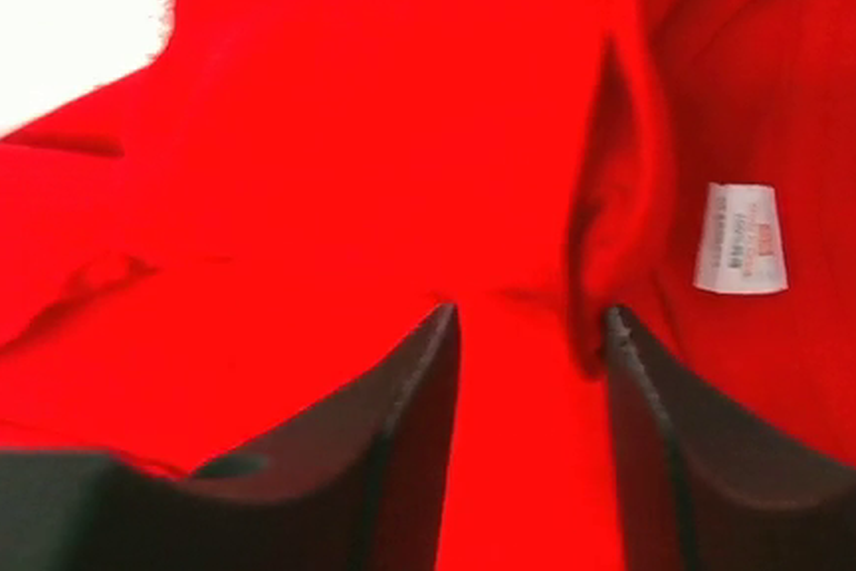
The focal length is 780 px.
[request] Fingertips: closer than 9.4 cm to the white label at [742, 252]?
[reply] yes
